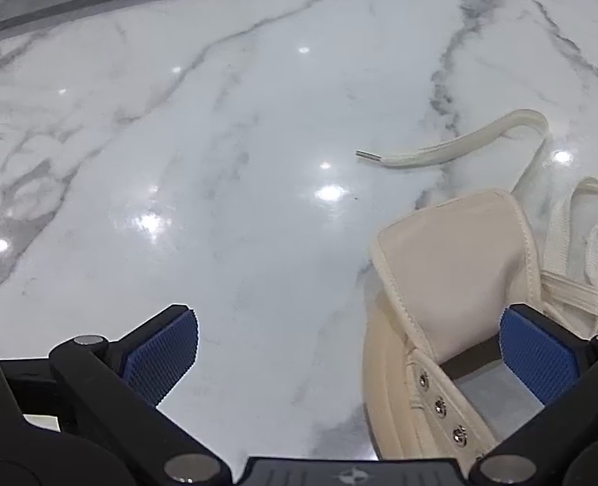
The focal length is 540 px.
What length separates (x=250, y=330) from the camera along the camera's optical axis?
1.031 ft

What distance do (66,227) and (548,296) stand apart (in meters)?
0.328

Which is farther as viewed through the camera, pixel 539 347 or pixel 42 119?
pixel 42 119

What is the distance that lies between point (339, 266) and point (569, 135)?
8.06 inches

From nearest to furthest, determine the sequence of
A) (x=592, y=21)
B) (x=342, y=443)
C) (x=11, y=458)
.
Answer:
(x=11, y=458) < (x=342, y=443) < (x=592, y=21)

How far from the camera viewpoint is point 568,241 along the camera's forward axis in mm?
319

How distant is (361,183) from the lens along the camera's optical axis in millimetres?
361

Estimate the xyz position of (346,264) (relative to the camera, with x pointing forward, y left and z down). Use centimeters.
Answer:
(33.0, -2.9, 1.3)

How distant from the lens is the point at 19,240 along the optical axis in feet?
1.201

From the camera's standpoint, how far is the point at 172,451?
69mm

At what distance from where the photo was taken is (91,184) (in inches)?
15.18

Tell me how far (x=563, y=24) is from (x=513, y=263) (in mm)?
331

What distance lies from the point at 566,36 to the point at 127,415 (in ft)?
1.612

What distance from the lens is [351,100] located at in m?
0.403

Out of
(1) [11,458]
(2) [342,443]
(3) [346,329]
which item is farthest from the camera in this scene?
(3) [346,329]

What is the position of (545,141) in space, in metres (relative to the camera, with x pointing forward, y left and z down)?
(0.360, -0.180, -0.072)

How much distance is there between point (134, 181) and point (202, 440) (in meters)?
0.196

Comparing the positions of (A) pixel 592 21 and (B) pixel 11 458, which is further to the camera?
(A) pixel 592 21

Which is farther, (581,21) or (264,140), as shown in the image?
(581,21)

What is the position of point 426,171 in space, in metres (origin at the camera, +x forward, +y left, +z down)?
(0.361, -0.087, -0.049)

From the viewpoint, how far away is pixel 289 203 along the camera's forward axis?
14.12 inches

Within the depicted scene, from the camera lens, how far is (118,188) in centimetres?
38.2

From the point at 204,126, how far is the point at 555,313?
0.285 meters
